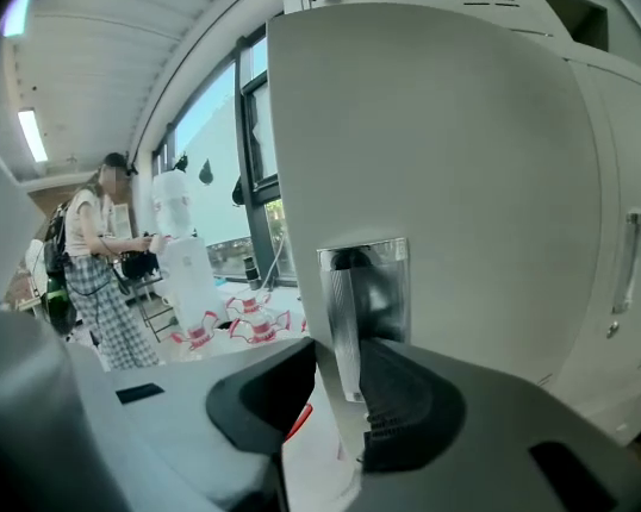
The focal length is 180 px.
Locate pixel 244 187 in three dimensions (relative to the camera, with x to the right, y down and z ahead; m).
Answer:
(-0.538, -0.474, 1.180)

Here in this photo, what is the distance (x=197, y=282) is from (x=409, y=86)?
54.71 inches

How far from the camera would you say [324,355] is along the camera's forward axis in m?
0.103

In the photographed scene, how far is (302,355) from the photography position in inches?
3.61

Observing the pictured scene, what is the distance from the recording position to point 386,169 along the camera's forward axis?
0.079 m

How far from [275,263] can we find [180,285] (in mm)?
673

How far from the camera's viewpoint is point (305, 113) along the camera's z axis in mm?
84

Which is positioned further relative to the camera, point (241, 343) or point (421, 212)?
point (241, 343)

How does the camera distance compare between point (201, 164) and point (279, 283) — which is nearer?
point (279, 283)

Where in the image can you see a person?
(101, 258)

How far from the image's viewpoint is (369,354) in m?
0.089

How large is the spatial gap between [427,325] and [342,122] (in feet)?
0.393

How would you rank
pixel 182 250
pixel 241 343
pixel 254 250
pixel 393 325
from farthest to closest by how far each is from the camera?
pixel 254 250, pixel 182 250, pixel 241 343, pixel 393 325

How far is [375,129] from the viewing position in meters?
0.076

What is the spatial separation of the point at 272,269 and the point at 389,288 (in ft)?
4.326

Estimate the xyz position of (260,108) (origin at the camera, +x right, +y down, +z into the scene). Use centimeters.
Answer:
(-45.6, -104.6, 104.9)

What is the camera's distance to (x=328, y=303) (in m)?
0.098

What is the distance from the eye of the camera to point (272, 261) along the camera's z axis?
1.342 meters
